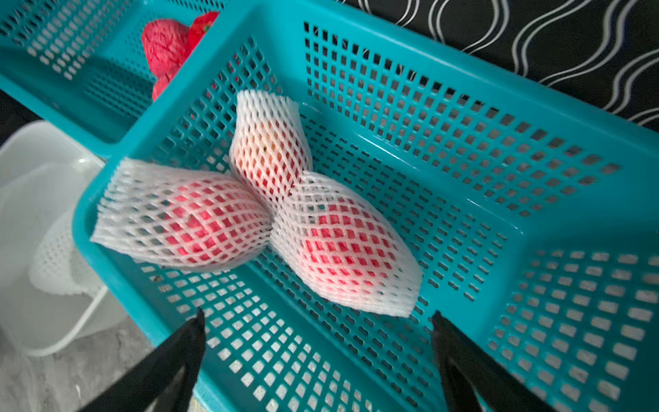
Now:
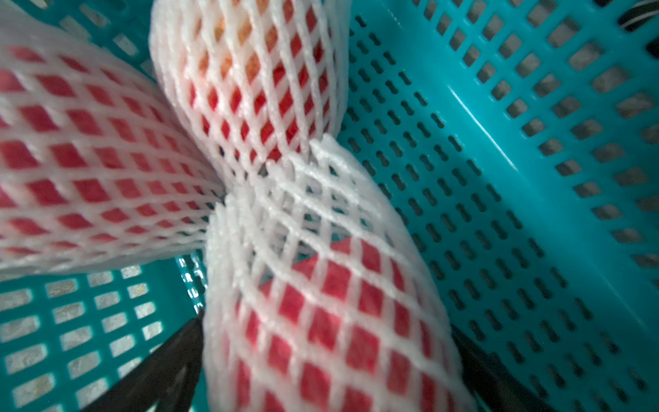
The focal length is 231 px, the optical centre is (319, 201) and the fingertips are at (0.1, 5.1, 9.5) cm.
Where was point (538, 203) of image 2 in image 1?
[409, 167]
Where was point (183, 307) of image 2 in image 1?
[264, 288]
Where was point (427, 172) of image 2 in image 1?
[358, 170]
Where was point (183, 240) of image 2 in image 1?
[261, 242]
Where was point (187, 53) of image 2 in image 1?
[248, 161]
